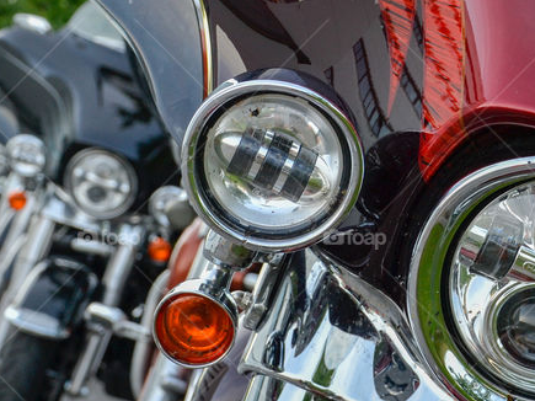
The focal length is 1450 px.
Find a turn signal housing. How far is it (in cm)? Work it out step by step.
Pixel: (194, 326)
Edges: (164, 298), (225, 354)
Size in the image = √((225 − 164)² + (354 − 298)²) = 83 px
Actual size ≈ 5.8 cm
Depth = focal length × actual size ÷ size in the image = 1450 × 5.8 ÷ 83 = 101.3 cm
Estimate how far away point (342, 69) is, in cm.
97.1
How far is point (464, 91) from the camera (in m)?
0.93
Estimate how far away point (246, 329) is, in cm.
104.1
